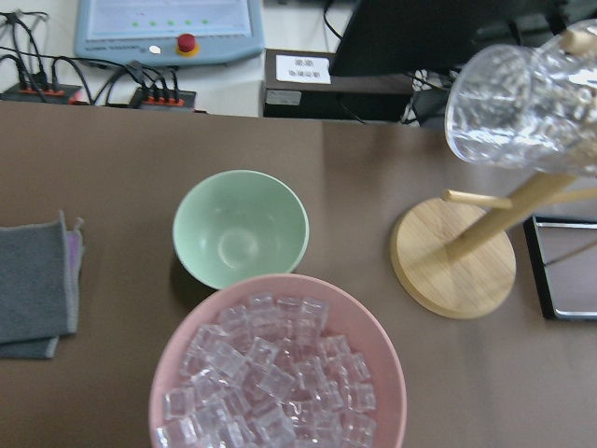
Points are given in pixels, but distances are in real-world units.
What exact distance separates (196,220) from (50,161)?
0.671 feet

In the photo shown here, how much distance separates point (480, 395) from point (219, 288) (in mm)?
295

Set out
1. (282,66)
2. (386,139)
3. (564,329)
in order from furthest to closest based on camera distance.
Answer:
(282,66)
(386,139)
(564,329)

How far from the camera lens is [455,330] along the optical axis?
0.48 metres

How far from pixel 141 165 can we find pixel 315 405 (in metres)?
0.34

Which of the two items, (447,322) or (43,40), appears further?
(43,40)

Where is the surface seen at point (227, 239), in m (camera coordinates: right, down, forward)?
(-0.080, 0.018, 0.474)

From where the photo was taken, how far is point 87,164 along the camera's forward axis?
1.677ft

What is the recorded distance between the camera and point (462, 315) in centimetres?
48.0

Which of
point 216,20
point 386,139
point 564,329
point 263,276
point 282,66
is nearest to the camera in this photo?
point 263,276

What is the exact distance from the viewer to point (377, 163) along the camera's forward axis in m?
0.57

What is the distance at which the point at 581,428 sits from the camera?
451 millimetres

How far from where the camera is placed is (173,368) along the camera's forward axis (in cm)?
33.5

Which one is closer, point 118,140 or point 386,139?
point 118,140

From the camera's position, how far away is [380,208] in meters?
0.54

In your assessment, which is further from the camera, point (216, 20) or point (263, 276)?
point (216, 20)

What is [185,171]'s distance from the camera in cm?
52.5

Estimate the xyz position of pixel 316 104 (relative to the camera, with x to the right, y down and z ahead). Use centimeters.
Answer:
(2.8, -19.5, 71.1)

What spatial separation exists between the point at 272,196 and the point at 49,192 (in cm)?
25.4

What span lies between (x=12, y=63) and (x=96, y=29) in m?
0.14

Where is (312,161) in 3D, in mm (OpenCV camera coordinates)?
(17, -78, 557)

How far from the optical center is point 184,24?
29.34 inches

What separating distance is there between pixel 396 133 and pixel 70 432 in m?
0.51
